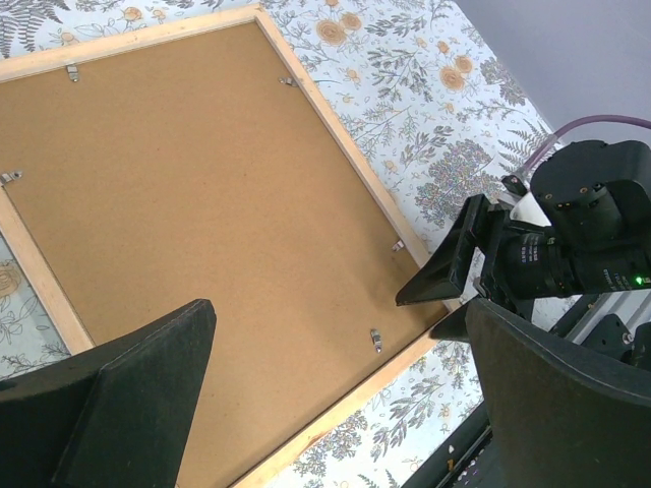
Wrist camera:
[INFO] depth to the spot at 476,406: 18 inches.
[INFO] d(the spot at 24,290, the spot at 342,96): 15 inches.
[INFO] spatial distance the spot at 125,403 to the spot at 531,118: 27 inches.
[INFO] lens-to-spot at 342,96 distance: 21 inches.
